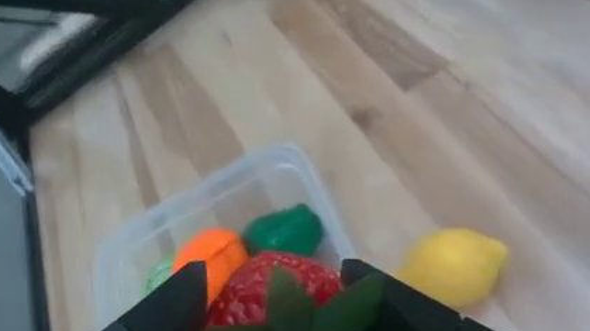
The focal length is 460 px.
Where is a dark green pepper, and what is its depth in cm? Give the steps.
Position in the image: (287, 231)
Opposite edges: (245, 230), (323, 230)
Span in pixels = 323 − 245 = 78 px
Physical span ≈ 5.1 cm
Distance = focal length × physical span ÷ span in pixels = 460 × 5.1 ÷ 78 = 30.1 cm
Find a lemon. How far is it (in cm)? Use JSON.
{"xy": [456, 258], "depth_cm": 24.2}
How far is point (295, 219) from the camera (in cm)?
29.4
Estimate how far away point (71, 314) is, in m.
0.41
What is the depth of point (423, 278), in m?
0.25
